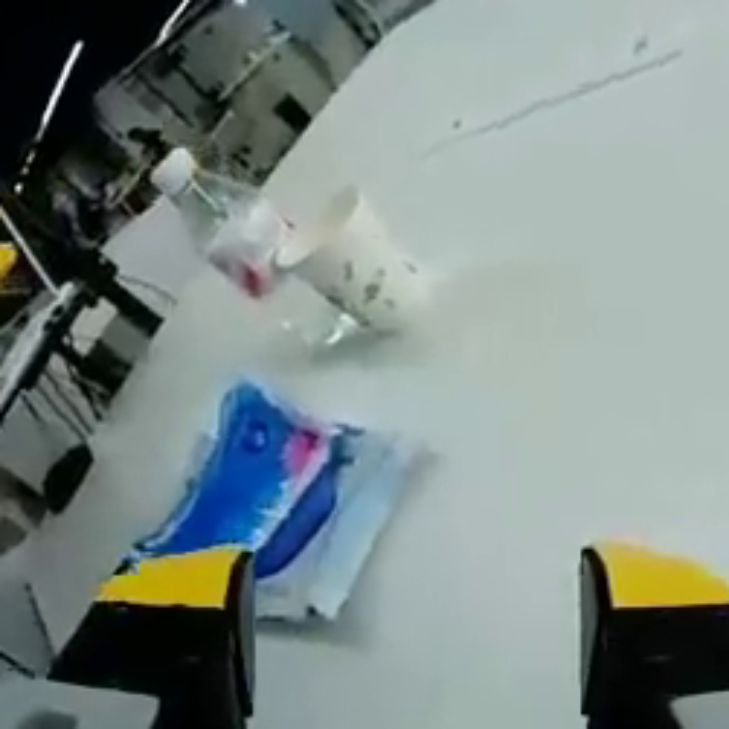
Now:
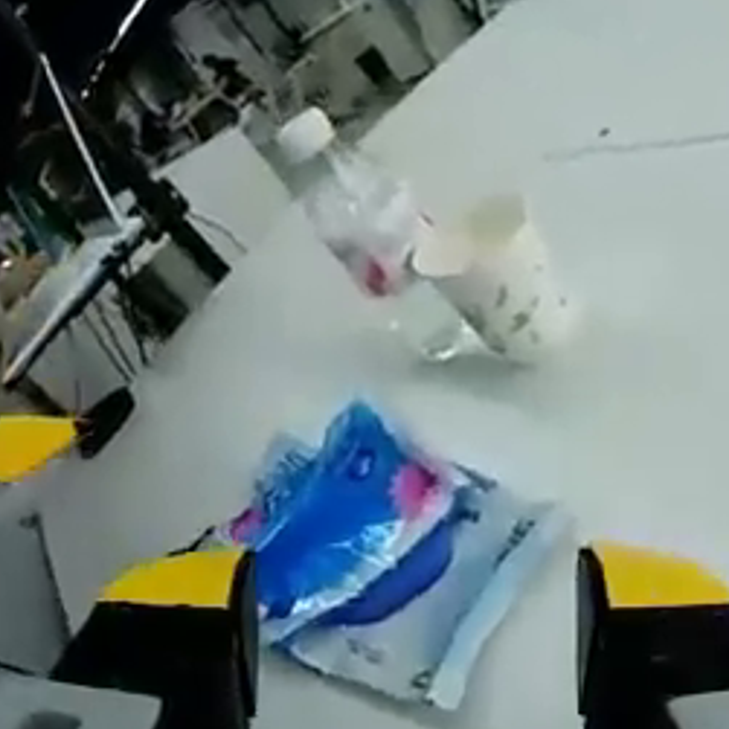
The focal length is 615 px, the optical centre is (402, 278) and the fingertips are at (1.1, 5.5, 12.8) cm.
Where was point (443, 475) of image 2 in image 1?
[321, 432]
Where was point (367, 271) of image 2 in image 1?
[243, 277]
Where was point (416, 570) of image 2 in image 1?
[307, 515]
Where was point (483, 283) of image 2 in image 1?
[332, 263]
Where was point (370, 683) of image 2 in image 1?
[275, 614]
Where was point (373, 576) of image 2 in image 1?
[274, 527]
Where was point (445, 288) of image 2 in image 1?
[306, 276]
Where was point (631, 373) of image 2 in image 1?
[473, 318]
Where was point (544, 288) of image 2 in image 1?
[390, 259]
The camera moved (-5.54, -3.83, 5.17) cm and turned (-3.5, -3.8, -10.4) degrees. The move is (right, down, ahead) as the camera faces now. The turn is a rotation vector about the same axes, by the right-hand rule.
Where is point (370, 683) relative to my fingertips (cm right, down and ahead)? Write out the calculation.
In image 1: (275, 614)
Lens distortion: too large to triangulate
Depth ≈ 22.0 cm
Right of the camera ≈ -1.4 cm
Down from the camera ≈ 17.3 cm
From the fingertips = (right, down, depth) − fingertips = (-1.4, 17.3, 22.0) − (1.1, 5.5, 12.8) = (-2.5, 11.8, 9.2) cm
Between the fingers? no
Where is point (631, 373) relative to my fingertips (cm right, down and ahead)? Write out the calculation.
In image 1: (473, 318)
Lens distortion: too large to triangulate
Depth ≈ 29.5 cm
Right of the camera ≈ 11.7 cm
Down from the camera ≈ 4.8 cm
From the fingertips = (right, down, depth) − fingertips = (11.7, 4.8, 29.5) − (1.1, 5.5, 12.8) = (10.6, -0.7, 16.7) cm
Between the fingers? no
